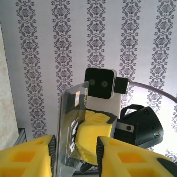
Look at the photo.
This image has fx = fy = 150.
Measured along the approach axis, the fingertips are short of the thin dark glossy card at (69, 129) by 13 millimetres.
